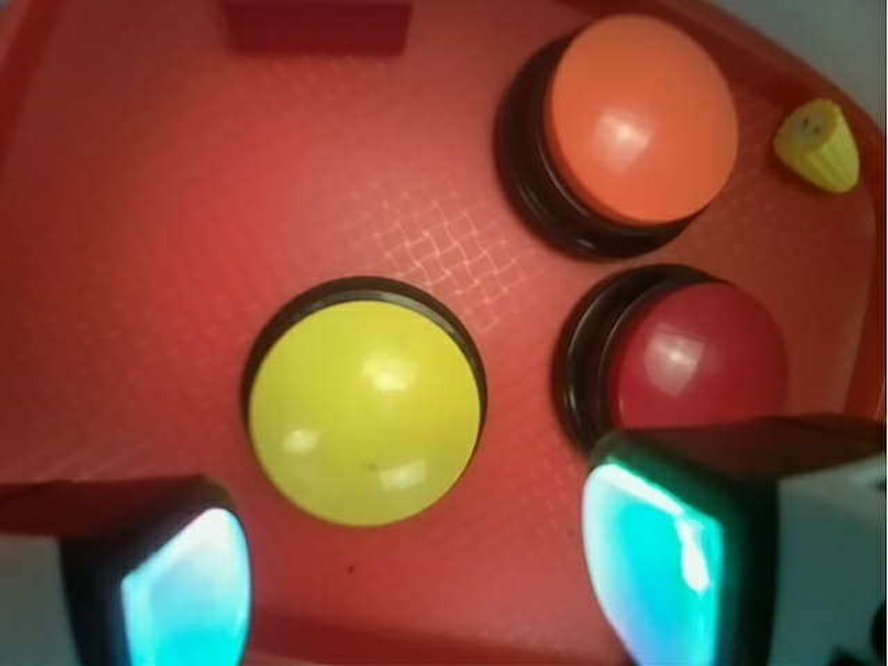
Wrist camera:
Question: Measure the width of the yellow button from the image.
Options: 0.042 m | 0.070 m
Answer: 0.070 m

